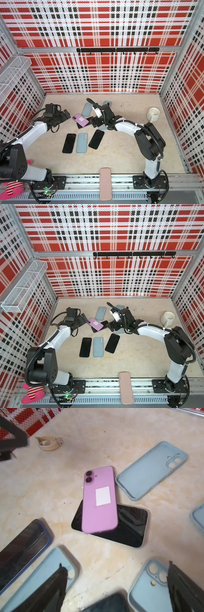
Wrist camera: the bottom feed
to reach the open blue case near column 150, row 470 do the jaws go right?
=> yes
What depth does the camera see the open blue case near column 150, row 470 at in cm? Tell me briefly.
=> Roughly 25.7 centimetres.
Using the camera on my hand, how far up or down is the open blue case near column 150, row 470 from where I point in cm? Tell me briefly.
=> Shift 4.2 centimetres up to line up.
